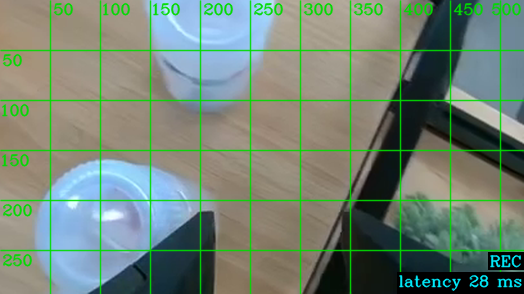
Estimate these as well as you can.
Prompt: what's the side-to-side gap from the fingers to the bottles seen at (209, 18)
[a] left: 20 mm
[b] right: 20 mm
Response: [a] left: 20 mm

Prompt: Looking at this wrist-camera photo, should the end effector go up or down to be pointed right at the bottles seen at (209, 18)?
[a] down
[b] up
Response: [b] up

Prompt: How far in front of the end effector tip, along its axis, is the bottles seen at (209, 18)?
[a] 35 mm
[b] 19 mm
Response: [b] 19 mm

